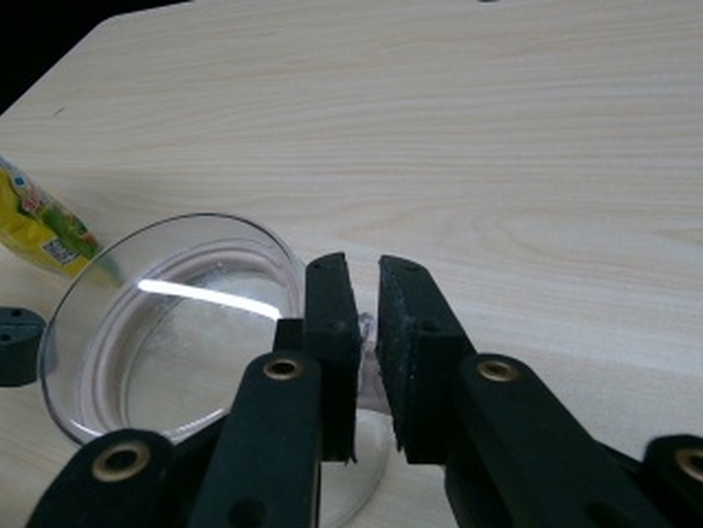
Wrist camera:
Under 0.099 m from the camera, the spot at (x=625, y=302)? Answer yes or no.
no
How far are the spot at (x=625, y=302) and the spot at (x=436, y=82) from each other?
0.205 m
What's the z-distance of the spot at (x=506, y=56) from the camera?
0.340 m
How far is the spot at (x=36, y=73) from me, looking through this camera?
0.676 m
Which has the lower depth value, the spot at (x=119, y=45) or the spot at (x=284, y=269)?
the spot at (x=284, y=269)
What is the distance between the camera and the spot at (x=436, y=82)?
0.343 m
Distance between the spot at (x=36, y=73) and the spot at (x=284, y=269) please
0.760 m
